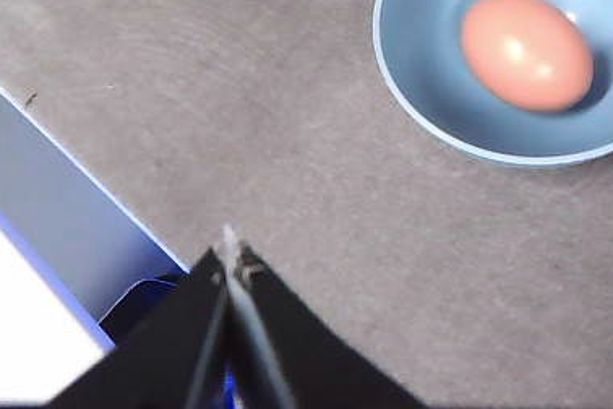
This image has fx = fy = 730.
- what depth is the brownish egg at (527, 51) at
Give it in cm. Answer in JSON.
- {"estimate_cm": 29.8}
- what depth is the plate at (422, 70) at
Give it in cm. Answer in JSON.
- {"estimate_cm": 32.0}
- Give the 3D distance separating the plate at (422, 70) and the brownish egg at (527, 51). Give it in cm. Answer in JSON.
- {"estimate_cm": 4.3}
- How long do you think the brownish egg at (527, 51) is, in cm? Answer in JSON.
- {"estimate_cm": 5.9}
